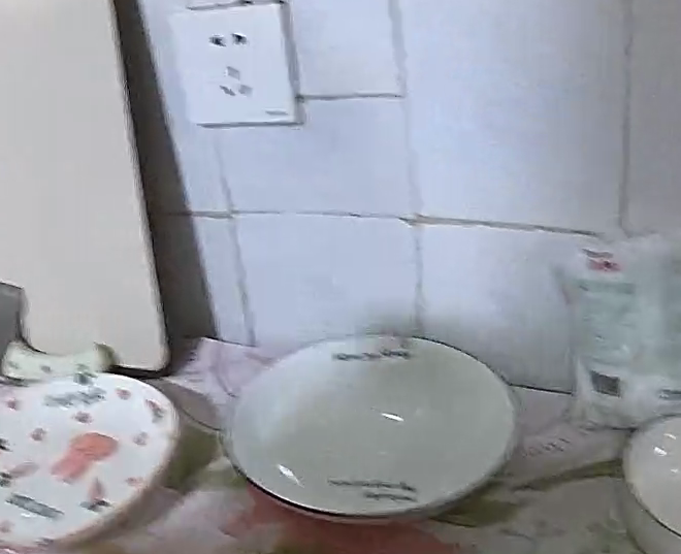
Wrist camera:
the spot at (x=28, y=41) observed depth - 565mm.
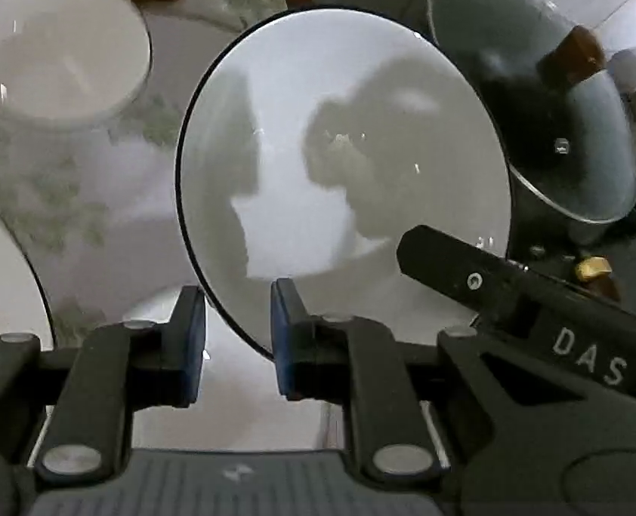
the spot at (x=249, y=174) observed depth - 182mm.
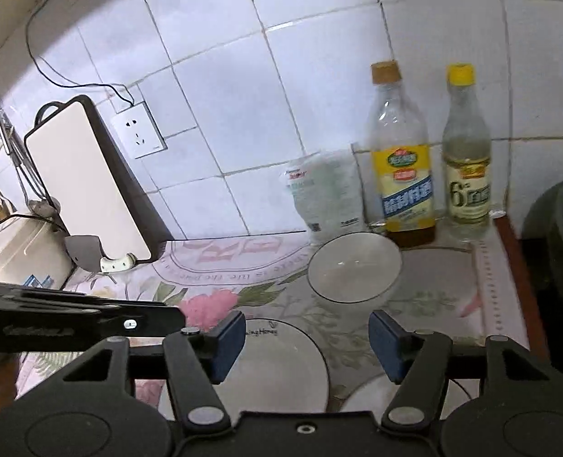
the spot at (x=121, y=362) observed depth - 76mm.
